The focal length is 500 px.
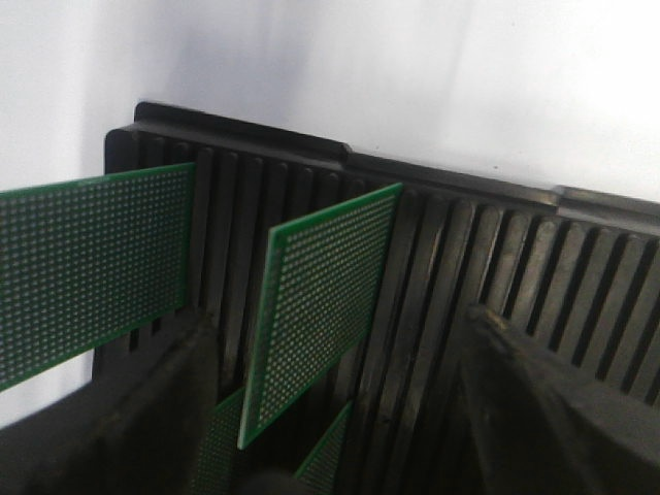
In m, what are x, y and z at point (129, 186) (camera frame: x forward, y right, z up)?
(0.162, -0.064, 0.012)

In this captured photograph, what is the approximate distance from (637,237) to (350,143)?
4.27 inches

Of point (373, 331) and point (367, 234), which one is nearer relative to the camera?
point (367, 234)

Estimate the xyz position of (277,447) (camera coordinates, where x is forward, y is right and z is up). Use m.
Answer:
(0.209, -0.022, -0.092)

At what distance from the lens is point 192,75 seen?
0.701ft

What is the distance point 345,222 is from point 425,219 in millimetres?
45

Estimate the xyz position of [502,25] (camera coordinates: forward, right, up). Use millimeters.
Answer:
(192, 65, 75)

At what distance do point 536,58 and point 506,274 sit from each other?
0.084 meters

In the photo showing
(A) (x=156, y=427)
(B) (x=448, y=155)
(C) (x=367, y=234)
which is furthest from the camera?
(B) (x=448, y=155)

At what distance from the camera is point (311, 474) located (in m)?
0.181

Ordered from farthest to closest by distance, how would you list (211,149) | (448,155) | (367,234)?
(448,155) > (211,149) > (367,234)

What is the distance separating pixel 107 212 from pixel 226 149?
4.7 cm

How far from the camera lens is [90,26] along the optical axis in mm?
216

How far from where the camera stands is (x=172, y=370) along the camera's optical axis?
91 millimetres

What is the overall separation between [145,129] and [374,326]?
0.113m

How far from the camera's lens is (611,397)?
3.03 inches

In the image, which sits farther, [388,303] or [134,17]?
[134,17]

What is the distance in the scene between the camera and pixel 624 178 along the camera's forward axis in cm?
19.6

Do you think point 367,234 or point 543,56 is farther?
point 543,56

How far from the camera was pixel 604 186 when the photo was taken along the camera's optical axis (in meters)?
0.198

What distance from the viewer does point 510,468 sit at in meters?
0.093

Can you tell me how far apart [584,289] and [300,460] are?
5.05 inches

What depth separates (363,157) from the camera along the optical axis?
0.198m
